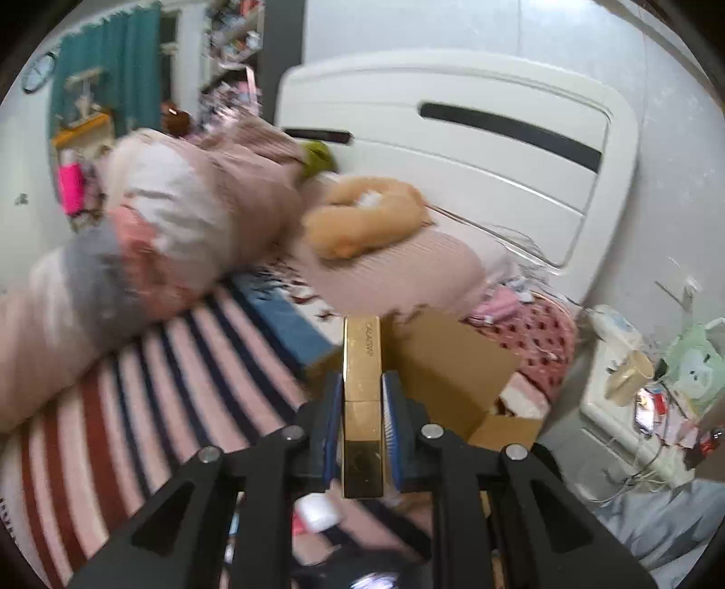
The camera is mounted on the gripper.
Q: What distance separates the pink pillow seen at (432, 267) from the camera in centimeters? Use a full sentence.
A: In camera coordinates, the pink pillow seen at (432, 267) has a depth of 51.7 centimetres.
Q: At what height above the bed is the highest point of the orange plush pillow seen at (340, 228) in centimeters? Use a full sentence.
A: The top of the orange plush pillow seen at (340, 228) is 17.6 centimetres above the bed.
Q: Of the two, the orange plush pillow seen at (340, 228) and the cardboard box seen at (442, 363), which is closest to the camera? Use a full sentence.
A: Measured from the camera, the closer of the orange plush pillow seen at (340, 228) and the cardboard box seen at (442, 363) is the cardboard box.
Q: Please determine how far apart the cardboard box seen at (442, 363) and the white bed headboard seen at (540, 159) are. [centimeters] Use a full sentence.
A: From the cardboard box seen at (442, 363) to the white bed headboard seen at (540, 159) it is 56.1 centimetres.
